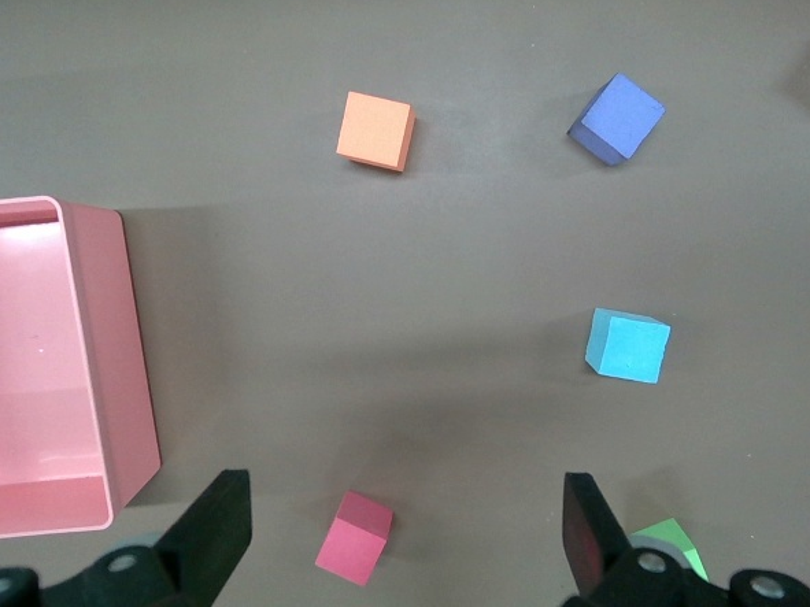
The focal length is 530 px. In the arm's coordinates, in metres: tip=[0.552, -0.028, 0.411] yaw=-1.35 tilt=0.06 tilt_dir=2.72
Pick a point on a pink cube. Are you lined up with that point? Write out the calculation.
Pink cube: at (358, 535)
Going straight down, the gripper lands at: (447, 290)
Offset right in the picture: about -0.095 m
Offset up in the picture: about -0.243 m
Picture right, in the arm's axes = (cos(yaw), sin(yaw)) = (cos(-1.35), sin(-1.35)) = (0.219, -0.976)
Picture up, in the arm's axes = (-sin(yaw), cos(yaw)) = (0.976, 0.219)
Move = offset right * picture right + offset up * picture up = -0.095 * (0.219, -0.976) + (-0.243) * (0.976, 0.219) = (-0.258, 0.040) m
New position = tip + move = (0.552, -0.028) + (-0.258, 0.040) = (0.294, 0.012) m
Distance to move = sqrt((-0.258)^2 + 0.040^2) = 0.261 m
Lined up (within 0.02 m)? 0.261 >= 0.02, so no
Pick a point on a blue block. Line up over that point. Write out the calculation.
Blue block: at (620, 117)
Going straight down, the gripper lands at: (447, 290)
Offset right in the picture: about 0.166 m
Offset up in the picture: about 0.169 m
Picture right, in the arm's axes = (cos(yaw), sin(yaw)) = (cos(-1.35), sin(-1.35)) = (0.219, -0.976)
Picture up, in the arm's axes = (-sin(yaw), cos(yaw)) = (0.976, 0.219)
Move = offset right * picture right + offset up * picture up = 0.166 * (0.219, -0.976) + 0.169 * (0.976, 0.219) = (0.201, -0.125) m
New position = tip + move = (0.552, -0.028) + (0.201, -0.125) = (0.753, -0.153) m
Distance to move = sqrt(0.201^2 + (-0.125)^2) = 0.237 m
Lined up already (within 0.02 m)? 0.237 >= 0.02, so no
